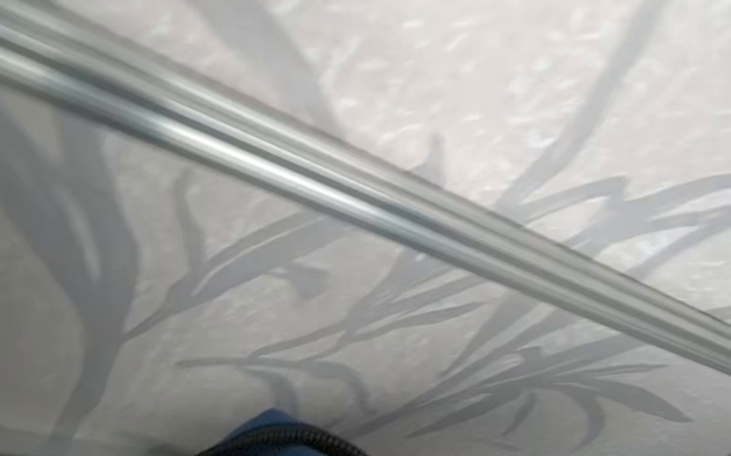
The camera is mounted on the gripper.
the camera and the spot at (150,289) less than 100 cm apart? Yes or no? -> yes
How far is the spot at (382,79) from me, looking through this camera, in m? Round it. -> 0.35 m
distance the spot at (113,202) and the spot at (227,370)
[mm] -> 207 mm
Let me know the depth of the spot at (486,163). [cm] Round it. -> 40 cm
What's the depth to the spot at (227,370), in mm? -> 540 mm
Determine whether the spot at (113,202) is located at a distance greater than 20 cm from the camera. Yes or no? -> yes
